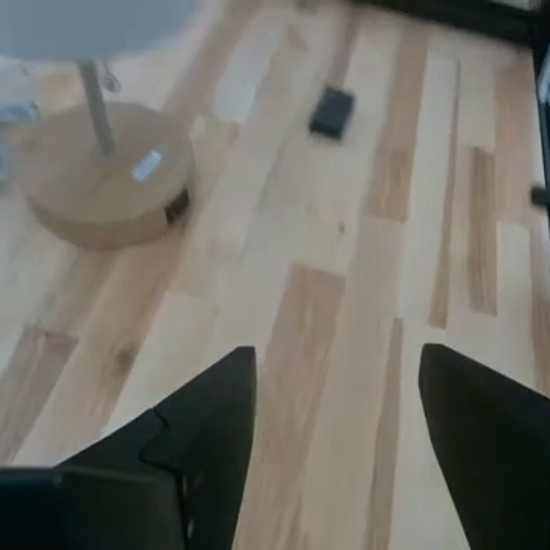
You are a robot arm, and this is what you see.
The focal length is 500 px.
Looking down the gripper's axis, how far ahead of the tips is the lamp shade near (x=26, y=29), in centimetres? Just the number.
17.7
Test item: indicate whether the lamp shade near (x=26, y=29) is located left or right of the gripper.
left
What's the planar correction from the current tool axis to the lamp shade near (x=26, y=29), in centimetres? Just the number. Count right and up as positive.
[-14.8, 9.0]
